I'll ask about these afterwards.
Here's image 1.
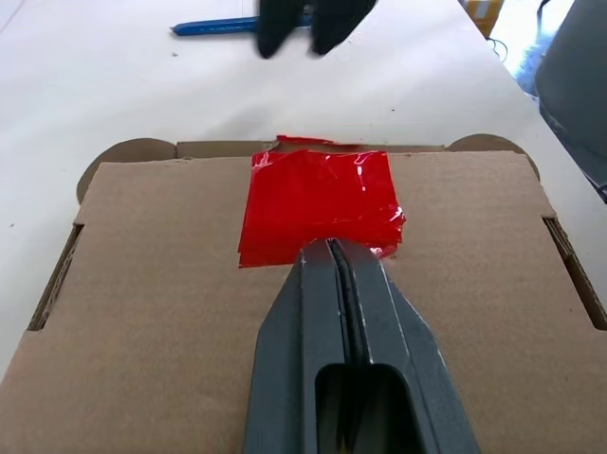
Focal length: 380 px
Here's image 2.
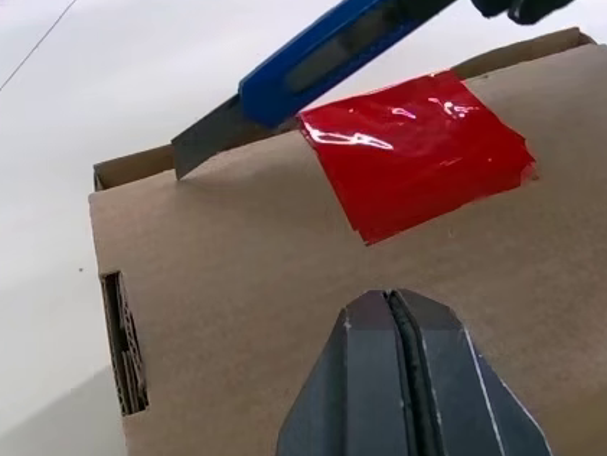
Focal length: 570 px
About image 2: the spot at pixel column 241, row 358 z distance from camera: 10.8 cm
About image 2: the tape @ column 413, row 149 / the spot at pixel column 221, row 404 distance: 7.9 cm
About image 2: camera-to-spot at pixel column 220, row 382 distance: 10.5 cm
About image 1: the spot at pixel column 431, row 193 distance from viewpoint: 11.8 cm
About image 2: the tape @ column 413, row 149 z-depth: 14.3 cm
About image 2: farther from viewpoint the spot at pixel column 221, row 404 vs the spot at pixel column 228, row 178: the spot at pixel column 228, row 178
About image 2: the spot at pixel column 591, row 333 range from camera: 10.3 cm
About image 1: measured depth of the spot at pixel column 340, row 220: 10.5 cm
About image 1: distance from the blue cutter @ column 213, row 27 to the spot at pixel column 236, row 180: 26.7 cm
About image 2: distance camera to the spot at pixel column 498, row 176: 13.7 cm
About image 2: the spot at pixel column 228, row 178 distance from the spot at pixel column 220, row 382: 6.1 cm
